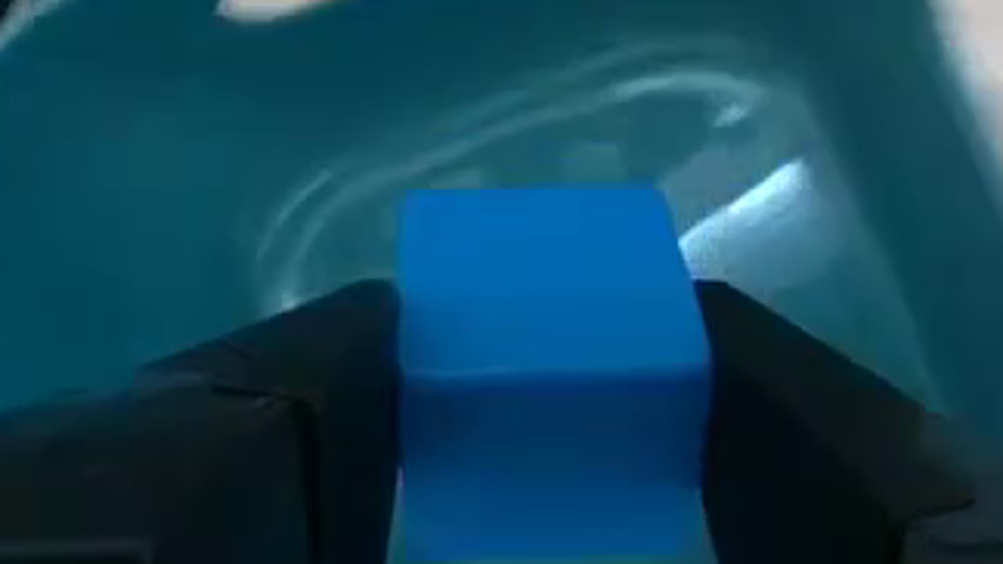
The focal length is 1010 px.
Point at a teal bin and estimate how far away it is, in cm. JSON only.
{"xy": [648, 23], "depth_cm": 18.6}
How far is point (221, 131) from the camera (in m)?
0.179
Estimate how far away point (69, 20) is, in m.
0.143
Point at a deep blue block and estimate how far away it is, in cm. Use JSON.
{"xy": [558, 364], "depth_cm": 9.4}
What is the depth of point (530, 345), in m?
0.096
